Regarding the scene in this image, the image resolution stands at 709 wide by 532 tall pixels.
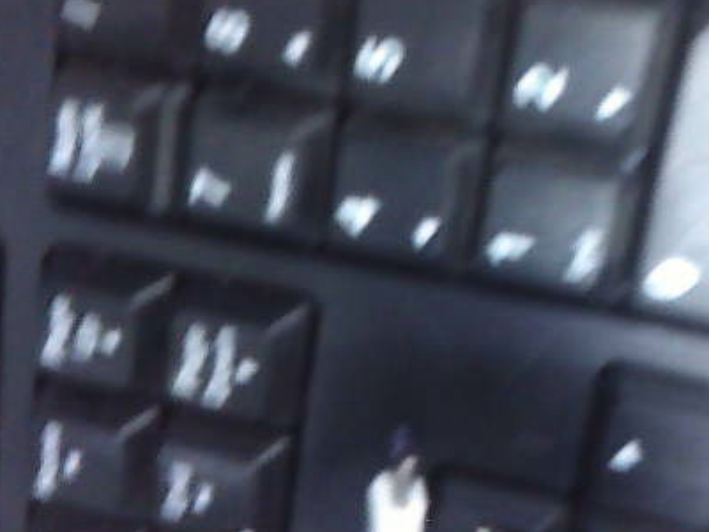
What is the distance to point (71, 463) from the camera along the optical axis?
0.381 feet

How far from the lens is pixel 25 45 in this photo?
106 millimetres

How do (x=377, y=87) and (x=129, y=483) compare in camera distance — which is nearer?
(x=377, y=87)

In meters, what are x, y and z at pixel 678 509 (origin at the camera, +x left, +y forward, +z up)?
(-0.039, 0.096, -0.030)

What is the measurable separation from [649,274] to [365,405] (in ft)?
0.131

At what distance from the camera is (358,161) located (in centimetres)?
9.5

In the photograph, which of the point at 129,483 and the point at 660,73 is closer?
the point at 660,73

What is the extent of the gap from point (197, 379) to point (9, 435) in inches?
1.27

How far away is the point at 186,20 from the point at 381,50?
0.95 inches

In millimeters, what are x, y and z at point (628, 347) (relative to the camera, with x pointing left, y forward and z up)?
(-33, 94, -10)

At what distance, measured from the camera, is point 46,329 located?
112 millimetres

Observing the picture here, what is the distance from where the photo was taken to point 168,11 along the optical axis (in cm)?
9.8

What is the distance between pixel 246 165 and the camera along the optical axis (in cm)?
9.9

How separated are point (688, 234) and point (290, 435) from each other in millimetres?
57

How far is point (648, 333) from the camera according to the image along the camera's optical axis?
93mm

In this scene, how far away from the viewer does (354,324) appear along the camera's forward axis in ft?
0.338

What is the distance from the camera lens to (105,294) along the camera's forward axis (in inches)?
4.27

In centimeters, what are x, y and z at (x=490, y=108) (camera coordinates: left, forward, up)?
(-1.5, 8.9, 1.8)
